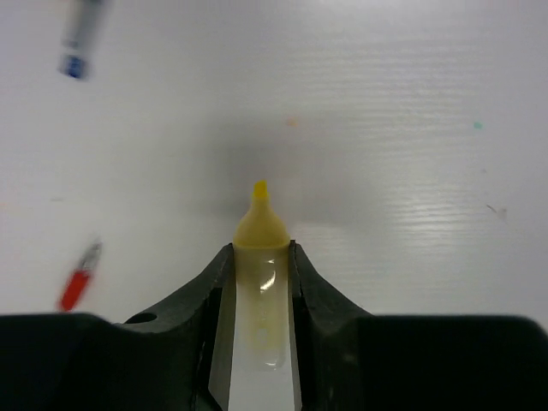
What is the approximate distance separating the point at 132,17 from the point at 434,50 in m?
0.132

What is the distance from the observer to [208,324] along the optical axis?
0.261 feet

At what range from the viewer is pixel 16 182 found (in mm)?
188

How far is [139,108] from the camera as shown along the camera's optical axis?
0.539 ft

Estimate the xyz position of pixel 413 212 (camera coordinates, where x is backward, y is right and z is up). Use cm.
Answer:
(-16.9, 6.9, -0.2)

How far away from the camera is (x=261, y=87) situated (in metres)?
0.154

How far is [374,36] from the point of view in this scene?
14.1 cm

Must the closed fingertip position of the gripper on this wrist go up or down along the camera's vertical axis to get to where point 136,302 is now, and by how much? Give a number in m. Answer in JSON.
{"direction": "down", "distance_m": 0.041}

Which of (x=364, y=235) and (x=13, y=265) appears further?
(x=13, y=265)

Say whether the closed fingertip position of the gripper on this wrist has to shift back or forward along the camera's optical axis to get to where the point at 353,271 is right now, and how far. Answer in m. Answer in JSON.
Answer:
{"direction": "forward", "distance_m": 0.037}

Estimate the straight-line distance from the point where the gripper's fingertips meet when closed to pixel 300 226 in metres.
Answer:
0.037

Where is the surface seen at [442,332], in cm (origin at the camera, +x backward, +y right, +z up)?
(-3.2, 1.6, -1.2)

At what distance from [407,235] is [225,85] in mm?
117

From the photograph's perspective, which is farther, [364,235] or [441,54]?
[364,235]

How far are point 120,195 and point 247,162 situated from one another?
74 mm

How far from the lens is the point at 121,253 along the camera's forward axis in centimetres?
19.9

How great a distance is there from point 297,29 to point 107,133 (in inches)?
4.17

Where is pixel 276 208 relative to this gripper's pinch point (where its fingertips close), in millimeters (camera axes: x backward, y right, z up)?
(-27, 5, 19)

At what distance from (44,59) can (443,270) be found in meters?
0.227

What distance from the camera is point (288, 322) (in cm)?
16.2

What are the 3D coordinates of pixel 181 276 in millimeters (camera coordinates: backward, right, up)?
(-201, -56, -41)

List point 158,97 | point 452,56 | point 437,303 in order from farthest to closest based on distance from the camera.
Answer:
point 437,303 > point 158,97 > point 452,56

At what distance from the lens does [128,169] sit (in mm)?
178

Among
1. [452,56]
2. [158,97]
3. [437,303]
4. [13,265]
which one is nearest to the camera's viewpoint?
[452,56]

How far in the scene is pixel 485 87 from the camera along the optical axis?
5.67 inches

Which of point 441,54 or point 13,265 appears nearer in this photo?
point 441,54

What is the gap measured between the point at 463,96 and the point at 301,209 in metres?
0.089
